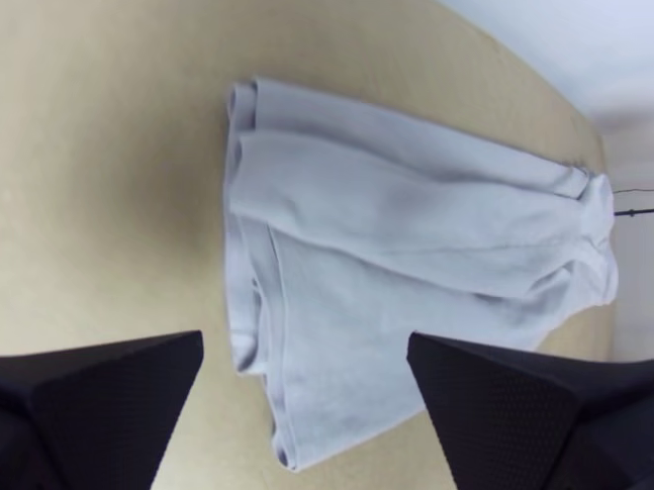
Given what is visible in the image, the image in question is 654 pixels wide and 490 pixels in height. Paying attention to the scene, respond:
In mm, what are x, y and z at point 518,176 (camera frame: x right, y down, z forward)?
(189, -68, 304)

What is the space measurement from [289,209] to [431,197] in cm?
10.8

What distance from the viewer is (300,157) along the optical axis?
0.176m

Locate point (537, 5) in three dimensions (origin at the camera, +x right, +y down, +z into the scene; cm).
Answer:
(25.2, -28.0, 28.0)

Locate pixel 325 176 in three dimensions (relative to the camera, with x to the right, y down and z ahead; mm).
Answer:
(0, -37, 184)

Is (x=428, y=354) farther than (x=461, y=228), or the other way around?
(x=461, y=228)

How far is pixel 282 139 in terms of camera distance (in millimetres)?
171

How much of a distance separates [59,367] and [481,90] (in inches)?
13.99

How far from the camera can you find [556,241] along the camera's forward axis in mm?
350

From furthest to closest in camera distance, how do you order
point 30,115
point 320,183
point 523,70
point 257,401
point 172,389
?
point 523,70 > point 320,183 > point 257,401 > point 30,115 > point 172,389

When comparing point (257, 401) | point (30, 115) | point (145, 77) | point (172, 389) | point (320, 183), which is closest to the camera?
point (172, 389)

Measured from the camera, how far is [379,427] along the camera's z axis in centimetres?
20.2

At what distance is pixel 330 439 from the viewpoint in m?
0.182

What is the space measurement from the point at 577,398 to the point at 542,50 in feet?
1.802

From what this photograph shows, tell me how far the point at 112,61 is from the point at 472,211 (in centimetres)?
25.3

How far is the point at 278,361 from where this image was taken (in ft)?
0.545

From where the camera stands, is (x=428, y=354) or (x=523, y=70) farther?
(x=523, y=70)

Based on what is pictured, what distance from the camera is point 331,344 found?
0.183 meters

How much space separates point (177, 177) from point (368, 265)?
0.372 ft

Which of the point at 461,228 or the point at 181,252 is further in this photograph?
the point at 461,228

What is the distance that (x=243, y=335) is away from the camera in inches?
6.16

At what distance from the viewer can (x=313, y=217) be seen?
0.180 metres

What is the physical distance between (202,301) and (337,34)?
177 mm
